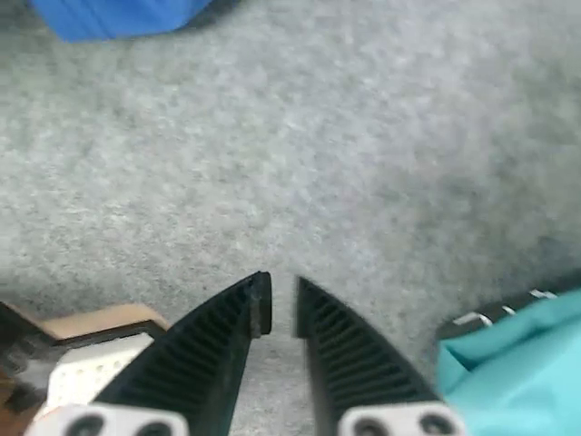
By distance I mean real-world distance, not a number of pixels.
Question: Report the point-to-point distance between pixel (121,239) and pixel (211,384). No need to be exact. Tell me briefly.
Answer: Roughly 6 inches.

